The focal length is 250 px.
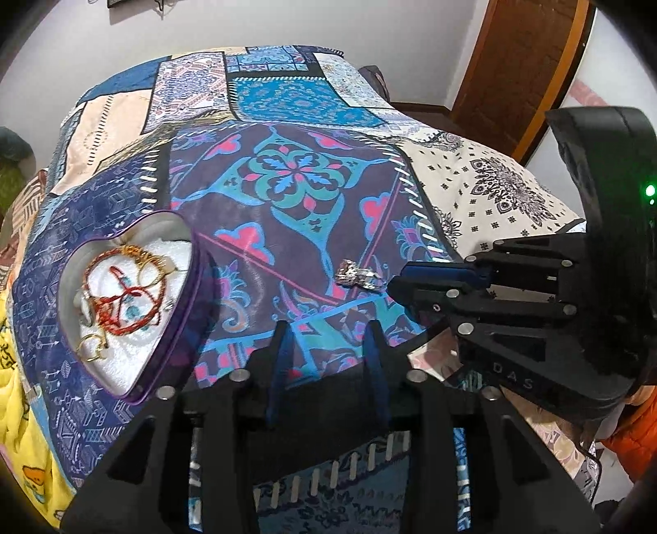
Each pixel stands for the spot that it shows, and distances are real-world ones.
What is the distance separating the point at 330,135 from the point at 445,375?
0.220 m

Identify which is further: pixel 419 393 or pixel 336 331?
pixel 336 331

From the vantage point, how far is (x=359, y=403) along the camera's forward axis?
0.373 feet

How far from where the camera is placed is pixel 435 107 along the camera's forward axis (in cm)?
168.0

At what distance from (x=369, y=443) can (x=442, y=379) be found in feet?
0.177

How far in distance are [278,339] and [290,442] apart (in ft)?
0.172

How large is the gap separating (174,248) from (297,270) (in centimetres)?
7.3

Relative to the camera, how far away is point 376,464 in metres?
0.093

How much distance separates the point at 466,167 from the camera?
22.3 centimetres

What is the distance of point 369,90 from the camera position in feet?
1.643

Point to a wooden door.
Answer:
(522,62)

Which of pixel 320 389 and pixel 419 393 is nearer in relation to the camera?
pixel 419 393

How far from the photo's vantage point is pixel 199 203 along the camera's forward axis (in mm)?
149

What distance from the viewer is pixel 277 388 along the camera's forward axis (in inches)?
3.11

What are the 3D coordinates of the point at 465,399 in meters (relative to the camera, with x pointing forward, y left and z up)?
(0.066, -0.045, -0.044)

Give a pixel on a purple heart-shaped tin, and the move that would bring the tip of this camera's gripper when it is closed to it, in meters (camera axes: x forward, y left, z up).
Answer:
(173, 329), offset (-0.040, 0.066, 0.007)

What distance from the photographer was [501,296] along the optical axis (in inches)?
6.01

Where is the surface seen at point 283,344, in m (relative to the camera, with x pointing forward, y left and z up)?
(0.101, 0.019, -0.033)

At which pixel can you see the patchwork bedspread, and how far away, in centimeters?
(288, 173), 16.9 centimeters

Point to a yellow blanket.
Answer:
(25, 431)
